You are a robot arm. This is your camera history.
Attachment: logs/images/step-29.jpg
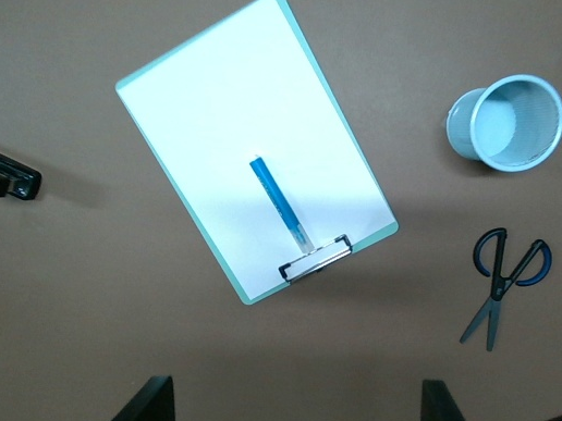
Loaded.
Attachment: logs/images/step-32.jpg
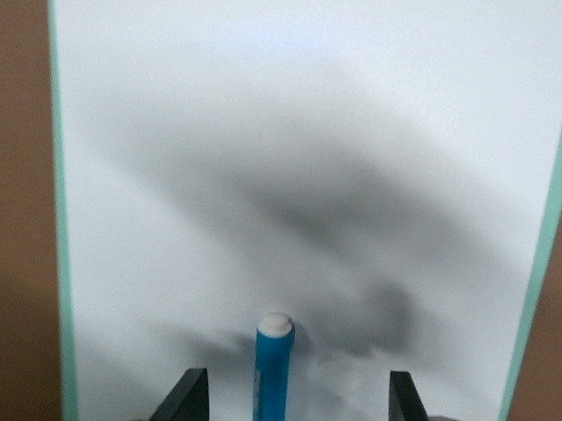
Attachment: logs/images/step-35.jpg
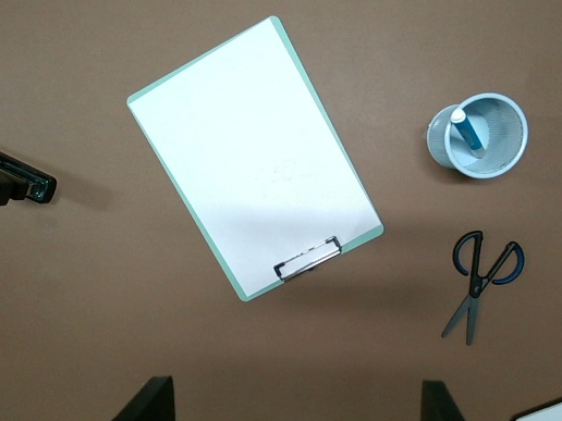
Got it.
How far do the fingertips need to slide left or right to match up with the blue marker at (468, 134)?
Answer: Right: 17.0 cm
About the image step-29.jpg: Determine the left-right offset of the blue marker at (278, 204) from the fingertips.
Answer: Left: 4.7 cm
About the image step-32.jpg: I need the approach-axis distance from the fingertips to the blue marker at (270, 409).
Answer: 2.7 cm
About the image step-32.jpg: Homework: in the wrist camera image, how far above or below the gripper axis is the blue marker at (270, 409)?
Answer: Down: 2.3 cm
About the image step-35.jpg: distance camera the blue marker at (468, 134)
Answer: 46.9 cm
